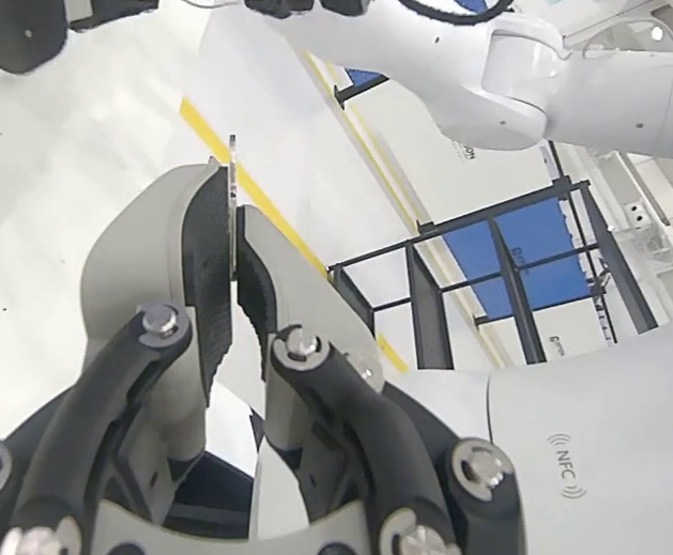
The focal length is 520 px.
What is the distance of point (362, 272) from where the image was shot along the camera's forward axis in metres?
3.20

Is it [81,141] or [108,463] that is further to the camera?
[81,141]

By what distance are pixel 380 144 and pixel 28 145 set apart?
4.02 metres

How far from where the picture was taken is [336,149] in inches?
141.68

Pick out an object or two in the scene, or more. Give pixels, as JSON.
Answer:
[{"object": "thin key", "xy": [231, 175]}]

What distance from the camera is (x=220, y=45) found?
2.28 m

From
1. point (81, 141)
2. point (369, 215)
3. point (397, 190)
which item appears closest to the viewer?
point (81, 141)

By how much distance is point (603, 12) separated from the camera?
5.63 metres

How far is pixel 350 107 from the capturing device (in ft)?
12.81

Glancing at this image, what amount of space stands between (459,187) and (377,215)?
0.79 metres

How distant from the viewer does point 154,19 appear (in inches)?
16.87

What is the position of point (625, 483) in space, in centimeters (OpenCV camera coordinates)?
(16.7, 12.0, 33.8)

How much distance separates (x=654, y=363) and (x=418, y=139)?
3890 millimetres

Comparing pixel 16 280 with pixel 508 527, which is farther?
pixel 16 280

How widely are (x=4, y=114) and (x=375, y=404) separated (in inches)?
10.71

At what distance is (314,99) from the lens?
11.264ft

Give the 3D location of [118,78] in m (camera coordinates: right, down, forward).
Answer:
(-0.164, -0.151, 0.355)

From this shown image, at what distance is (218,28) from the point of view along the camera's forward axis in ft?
7.57
